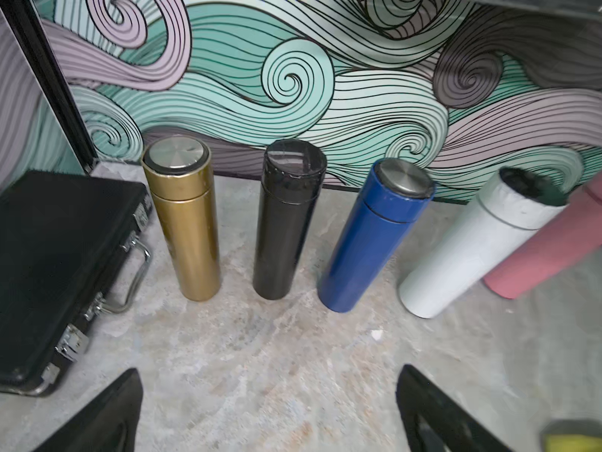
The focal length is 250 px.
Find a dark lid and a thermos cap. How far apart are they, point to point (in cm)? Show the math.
Dark lid: pixel (295, 162), depth ≈ 24.1 cm
Thermos cap: pixel (177, 157), depth ≈ 23.1 cm
Gap in the image plane ≈ 10.9 cm
Depth gap = 24.1 - 23.1 = 1.0 cm
Distance = sqrt(gap in the image plane^2 + depth gap^2) = sqrt(10.9^2 + 1.0^2) = 10.9 cm
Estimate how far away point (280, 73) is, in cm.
46.7
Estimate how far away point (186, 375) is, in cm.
32.2
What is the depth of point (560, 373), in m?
0.367
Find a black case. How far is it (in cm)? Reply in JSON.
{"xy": [6, 300], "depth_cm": 29.3}
